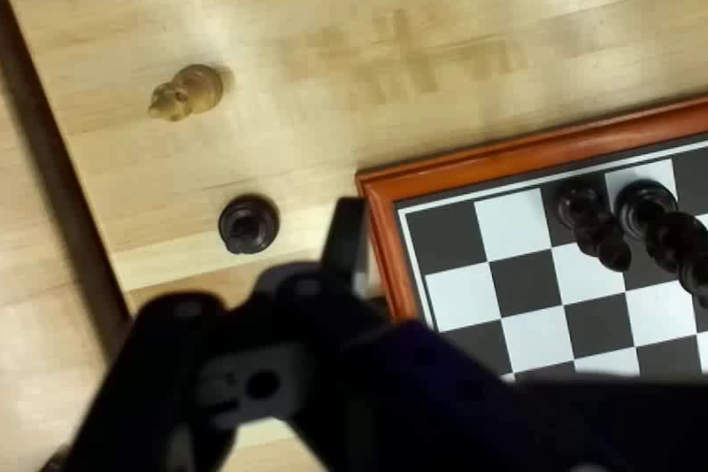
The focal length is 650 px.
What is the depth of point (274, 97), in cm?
39.3
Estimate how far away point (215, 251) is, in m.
0.42
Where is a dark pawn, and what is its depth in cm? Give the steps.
Position in the image: (249, 225)
Opposite edges: (218, 224), (279, 224)
Apparent size = 279 - 218 = 61 px
Real size ~ 3.7 cm
Distance from the camera = focal length * real size / apparent size = 650 * 3.7 / 61 = 39.4 cm
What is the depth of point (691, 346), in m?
0.42
